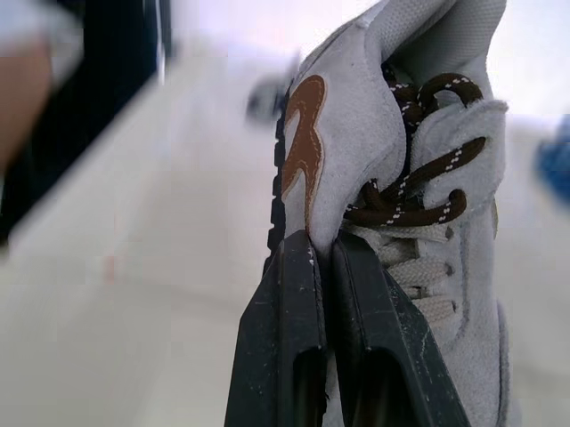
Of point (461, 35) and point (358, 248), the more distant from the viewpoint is point (461, 35).
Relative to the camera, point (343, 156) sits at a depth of 89 mm.
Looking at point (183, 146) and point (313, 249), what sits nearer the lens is point (313, 249).
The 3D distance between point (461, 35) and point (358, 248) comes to 75 mm.
